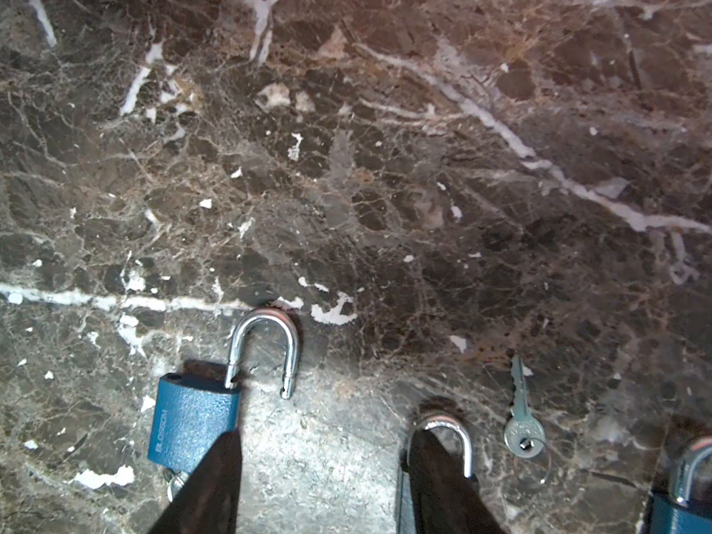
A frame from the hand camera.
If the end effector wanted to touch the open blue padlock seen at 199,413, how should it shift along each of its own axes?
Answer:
52 millimeters to the left, 42 millimeters down, 46 millimeters forward.
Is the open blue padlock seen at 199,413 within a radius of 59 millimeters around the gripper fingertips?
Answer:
No.
